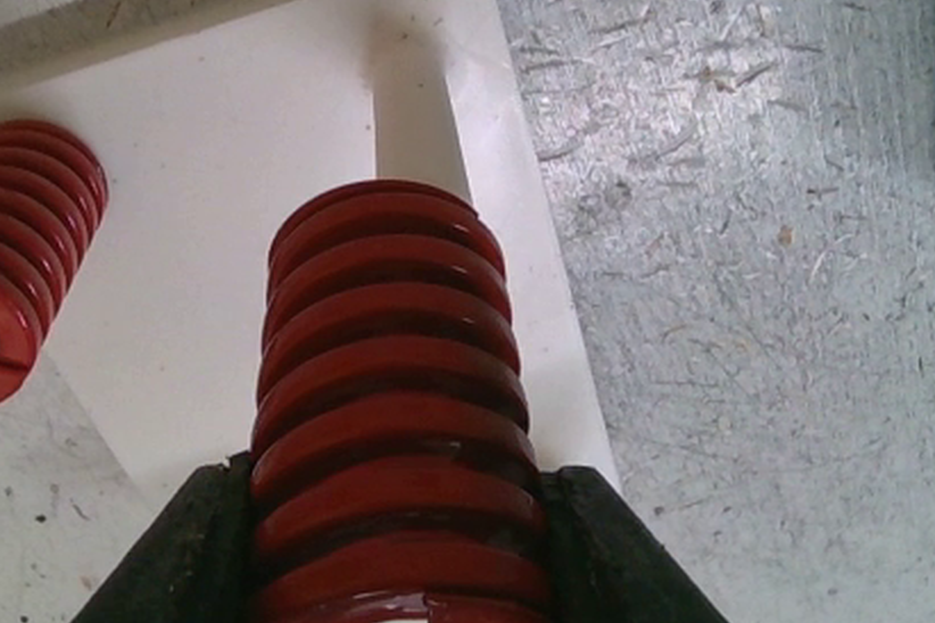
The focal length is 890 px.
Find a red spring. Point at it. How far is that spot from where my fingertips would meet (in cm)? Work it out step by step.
Where the fingertips would meet: pixel (407, 515), depth ≈ 9.5 cm
Red spring: pixel (399, 603), depth ≈ 7.5 cm
Forward = object depth - fingertip depth = 7.5 - 9.5 = -2.0 cm
Right of the fingertips ≈ -0.1 cm
Down from the fingertips ≈ 0.0 cm
Total distance = √(forward² + right² + down²) = √((-2.0)² + (-0.1)² + 0.0²) = 2.0 cm
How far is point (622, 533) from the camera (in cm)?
7.5
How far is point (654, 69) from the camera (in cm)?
18.9
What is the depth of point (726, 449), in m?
0.249
